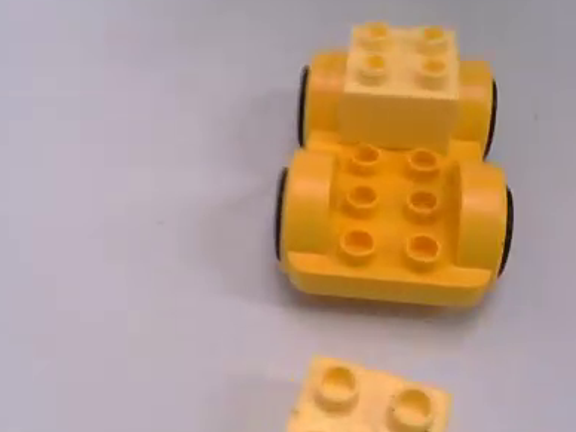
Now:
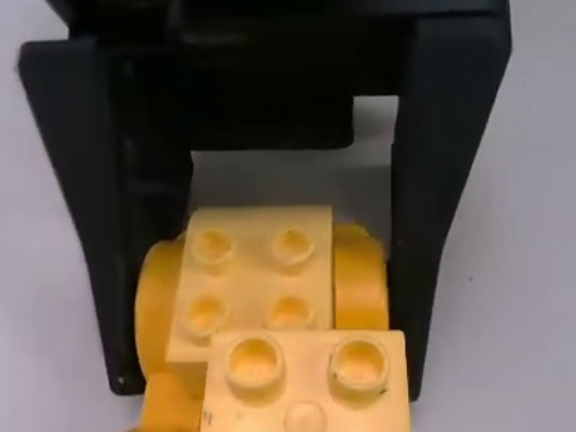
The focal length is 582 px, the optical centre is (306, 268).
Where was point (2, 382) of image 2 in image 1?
[189, 140]
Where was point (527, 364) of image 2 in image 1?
out of view
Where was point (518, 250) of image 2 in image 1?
out of view
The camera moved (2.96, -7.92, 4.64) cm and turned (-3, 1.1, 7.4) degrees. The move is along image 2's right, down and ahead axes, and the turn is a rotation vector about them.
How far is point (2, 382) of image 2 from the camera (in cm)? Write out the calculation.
In image 1: (189, 140)
Lens distortion: small
Corrected for the turn = (189, 140) rotated by (3, -1.1, -7.4) degrees = (158, 124)
Parallax in y = 124 - 382 = -258 px
Pixels from centre = 124 - 268 = -144 px
Depth = (focal length * move down - pixels from centre * move ahead) / parallax = (582 * (-7.92) - (-144) * 4.64) / (-258) = (-4609.44 - (-668.16)) / (-258) = -3941.28 / (-258) = 15.3 cm
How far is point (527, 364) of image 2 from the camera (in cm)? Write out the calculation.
In image 1: out of view, so can't triangulate
Depth by eye: about 14.6 cm
